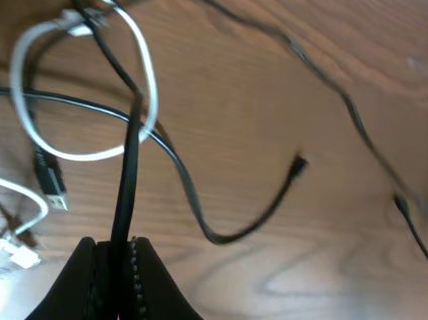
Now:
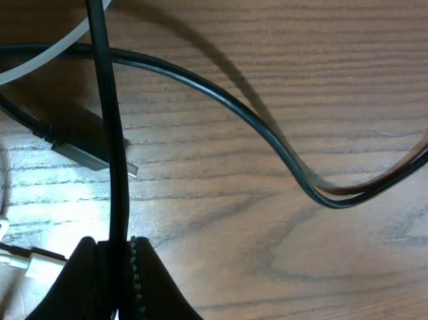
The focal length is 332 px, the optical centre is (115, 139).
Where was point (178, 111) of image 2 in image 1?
[159, 193]
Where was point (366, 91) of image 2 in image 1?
[246, 197]
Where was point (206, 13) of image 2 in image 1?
[179, 146]
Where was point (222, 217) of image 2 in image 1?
[171, 261]
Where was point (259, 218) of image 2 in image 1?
[190, 265]
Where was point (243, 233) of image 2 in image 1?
[181, 274]
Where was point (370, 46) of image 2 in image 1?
[248, 173]
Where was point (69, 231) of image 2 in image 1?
hidden
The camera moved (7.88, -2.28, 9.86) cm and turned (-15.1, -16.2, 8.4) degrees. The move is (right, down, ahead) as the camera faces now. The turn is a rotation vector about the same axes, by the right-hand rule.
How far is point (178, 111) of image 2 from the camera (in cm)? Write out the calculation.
Same point in image 1: (159, 193)
Lens distortion: small
Corrected for the turn = (159, 193) rotated by (15.1, 16.2, -8.4) degrees = (262, 91)
Parallax in x = 262 - 178 = 84 px
Pixels from centre = 262 - 115 = 147 px
Depth = (focal length * move right - pixels from centre * move ahead) / parallax = (332 * 7.88 - 147 * 9.86) / 84 = (2616.16 - 1449.42) / 84 = 1166.74 / 84 = 13.9 cm
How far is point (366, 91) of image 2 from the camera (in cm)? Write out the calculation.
Same point in image 1: (246, 197)
Lens distortion: small
Corrected for the turn = (246, 197) rotated by (15.1, 16.2, -8.4) degrees = (373, 80)
Parallax in y = 80 - 91 = -11 px
Pixels from centre = 80 - 139 = -59 px
Depth = (focal length * move down - pixels from centre * move ahead) / parallax = (332 * (-2.28) - (-59) * 9.86) / (-11) = (-756.96 - (-581.74)) / (-11) = -175.22 / (-11) = 15.9 cm
